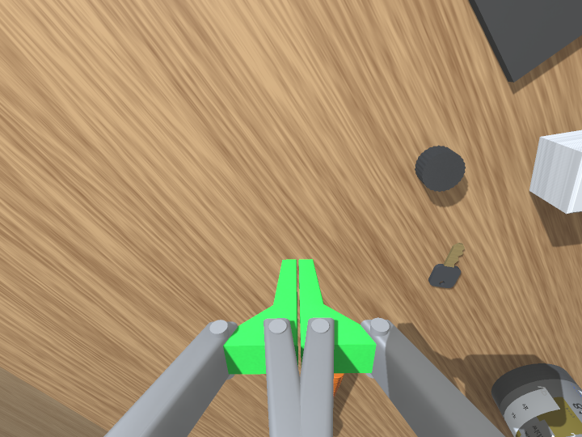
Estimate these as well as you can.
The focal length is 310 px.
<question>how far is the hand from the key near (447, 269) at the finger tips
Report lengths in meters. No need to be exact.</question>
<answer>Estimated at 0.16 m.</answer>
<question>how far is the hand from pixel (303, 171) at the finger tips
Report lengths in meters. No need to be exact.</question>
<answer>Estimated at 0.10 m.</answer>
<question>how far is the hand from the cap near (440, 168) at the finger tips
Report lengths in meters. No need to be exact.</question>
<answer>Estimated at 0.12 m.</answer>
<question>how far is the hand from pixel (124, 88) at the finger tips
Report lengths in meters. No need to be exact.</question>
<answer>Estimated at 0.15 m.</answer>
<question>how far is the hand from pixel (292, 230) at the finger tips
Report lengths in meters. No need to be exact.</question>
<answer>Estimated at 0.11 m.</answer>
